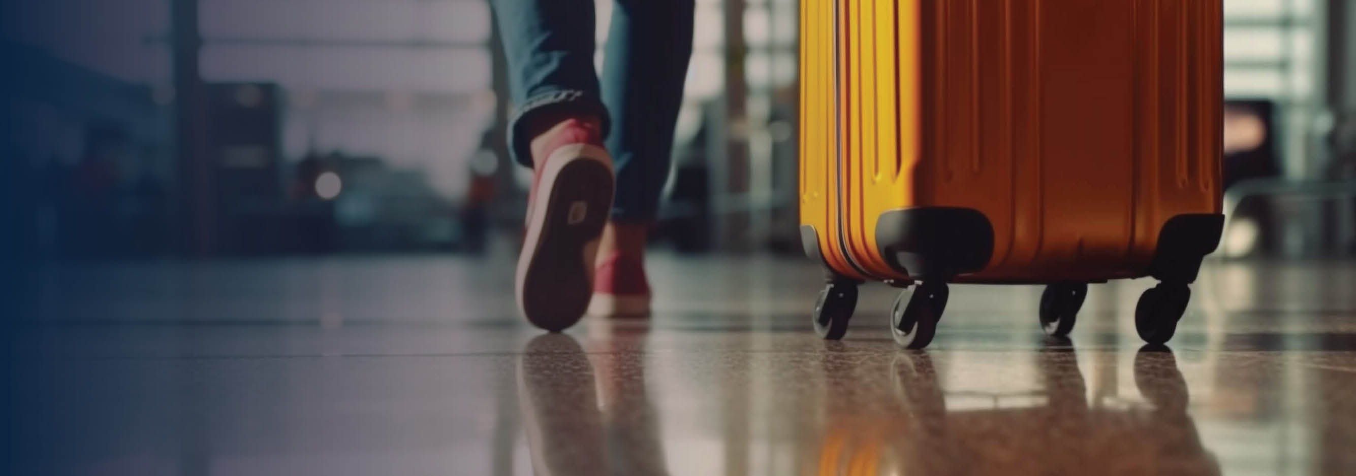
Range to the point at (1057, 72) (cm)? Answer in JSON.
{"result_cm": 186.0}
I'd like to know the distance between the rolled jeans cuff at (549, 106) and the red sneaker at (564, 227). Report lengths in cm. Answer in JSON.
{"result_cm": 15.1}
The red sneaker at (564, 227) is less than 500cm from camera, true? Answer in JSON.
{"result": true}
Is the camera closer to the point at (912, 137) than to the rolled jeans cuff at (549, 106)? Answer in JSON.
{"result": true}
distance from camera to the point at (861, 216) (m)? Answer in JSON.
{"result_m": 1.918}
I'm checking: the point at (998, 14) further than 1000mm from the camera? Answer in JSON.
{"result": true}
